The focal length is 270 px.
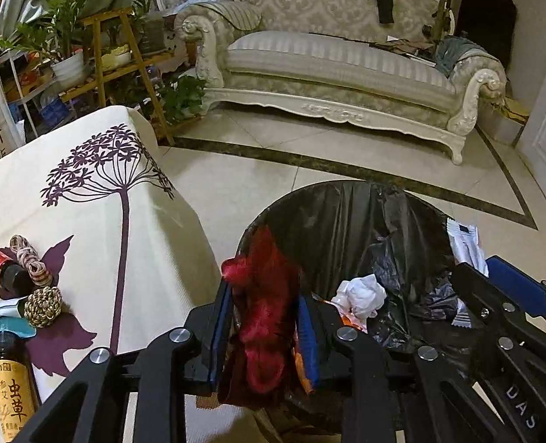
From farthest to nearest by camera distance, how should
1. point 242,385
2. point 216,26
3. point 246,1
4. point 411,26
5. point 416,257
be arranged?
point 246,1
point 411,26
point 216,26
point 416,257
point 242,385

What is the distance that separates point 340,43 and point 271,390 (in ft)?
5.044

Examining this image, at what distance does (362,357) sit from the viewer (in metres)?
0.067

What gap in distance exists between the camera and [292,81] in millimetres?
1285

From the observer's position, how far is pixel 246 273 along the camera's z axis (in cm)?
10.0

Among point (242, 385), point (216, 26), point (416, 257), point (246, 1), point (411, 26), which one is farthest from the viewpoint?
point (246, 1)

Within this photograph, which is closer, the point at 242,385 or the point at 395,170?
the point at 242,385

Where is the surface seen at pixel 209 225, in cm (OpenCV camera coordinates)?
(-23.4, 1.6, 97.6)

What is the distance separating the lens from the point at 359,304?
0.254 metres

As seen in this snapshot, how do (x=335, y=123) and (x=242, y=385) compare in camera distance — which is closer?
(x=242, y=385)

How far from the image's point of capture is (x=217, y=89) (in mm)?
1388

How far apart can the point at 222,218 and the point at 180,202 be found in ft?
2.422

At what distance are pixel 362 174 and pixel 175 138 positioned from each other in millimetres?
995

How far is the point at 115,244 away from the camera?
0.492ft

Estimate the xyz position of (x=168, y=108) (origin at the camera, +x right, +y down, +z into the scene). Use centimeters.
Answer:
(-52.1, -57.0, 119.3)

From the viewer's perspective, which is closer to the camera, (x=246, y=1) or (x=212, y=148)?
(x=212, y=148)

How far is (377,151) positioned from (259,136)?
64.2 cm

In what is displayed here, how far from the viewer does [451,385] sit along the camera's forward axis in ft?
0.168

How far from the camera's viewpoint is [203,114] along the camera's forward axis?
1.487m

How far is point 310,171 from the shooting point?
1.202m

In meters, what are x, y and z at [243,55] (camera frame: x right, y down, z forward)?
(-0.144, -0.862, 1.199)

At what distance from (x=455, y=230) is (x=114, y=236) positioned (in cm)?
21.8

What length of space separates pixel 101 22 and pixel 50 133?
88.3cm
